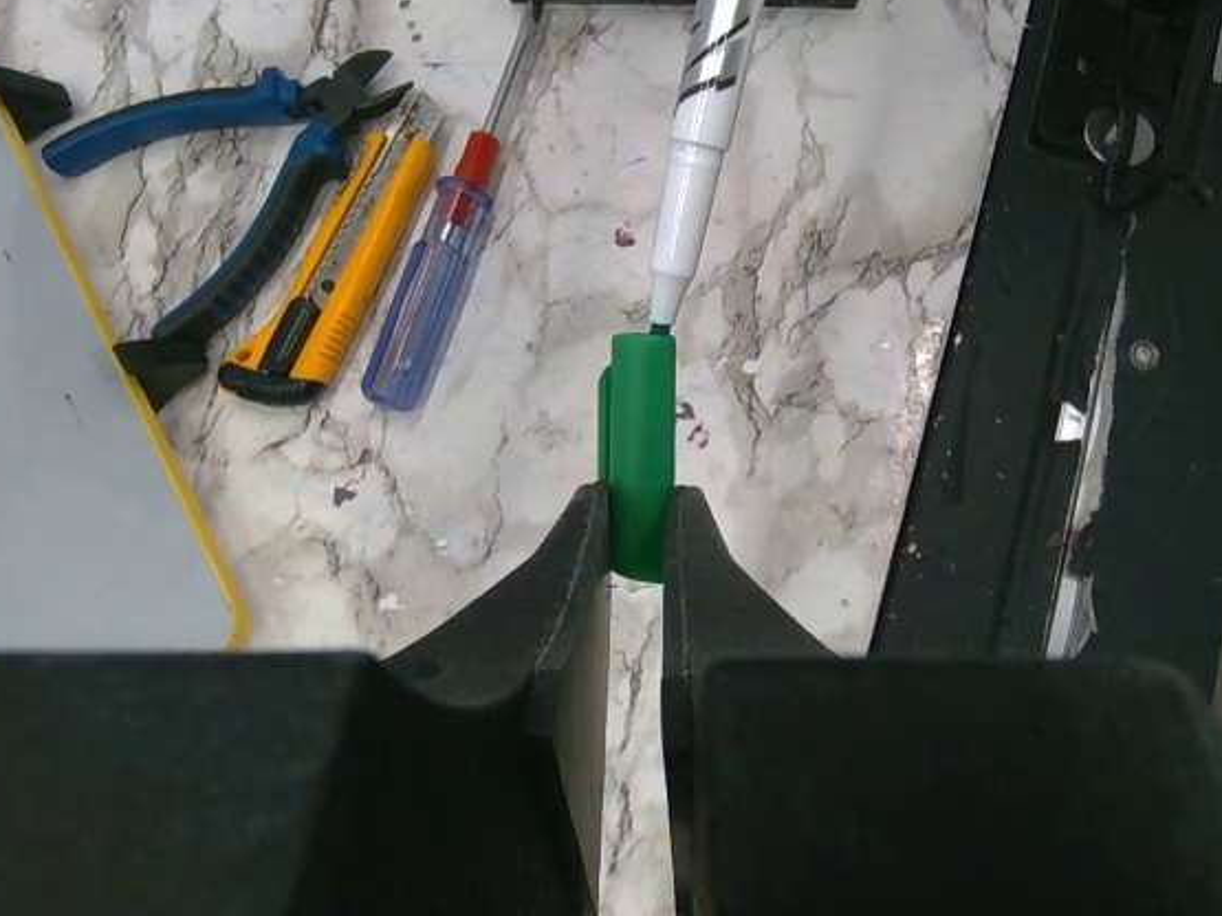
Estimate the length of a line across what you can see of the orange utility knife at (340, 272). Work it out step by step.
Physical size: about 13.7 cm
Endpoints: (259, 401), (439, 119)
Apparent size = sqrt((439 - 259)^2 + (401 - 119)^2) = 335 px
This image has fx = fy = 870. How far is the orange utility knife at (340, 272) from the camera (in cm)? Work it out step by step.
Depth = focal length * physical size / apparent size = 870 * 13.7 / 335 = 35.6 cm
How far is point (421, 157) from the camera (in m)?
0.36
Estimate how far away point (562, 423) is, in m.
0.34
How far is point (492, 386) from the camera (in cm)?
34.5
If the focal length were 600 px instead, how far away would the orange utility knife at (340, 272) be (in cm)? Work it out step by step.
Depth = focal length * physical size / apparent size = 600 * 13.7 / 335 = 24.5 cm
